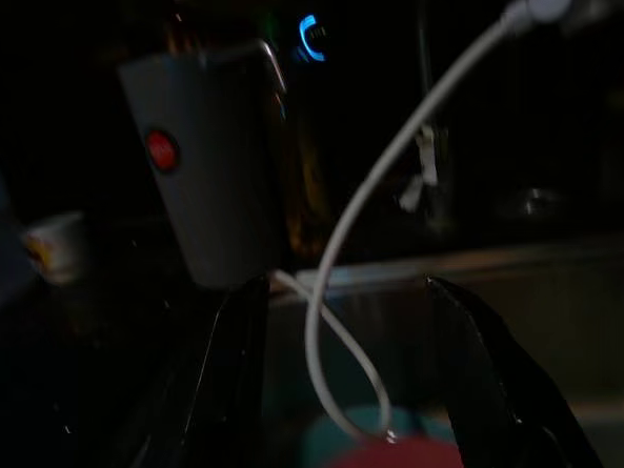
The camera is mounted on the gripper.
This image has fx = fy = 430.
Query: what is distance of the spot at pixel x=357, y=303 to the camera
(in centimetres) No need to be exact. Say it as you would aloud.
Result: forty-four centimetres
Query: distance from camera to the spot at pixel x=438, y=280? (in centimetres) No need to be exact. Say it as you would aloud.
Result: ten centimetres
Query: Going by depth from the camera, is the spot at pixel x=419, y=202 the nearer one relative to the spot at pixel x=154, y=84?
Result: no
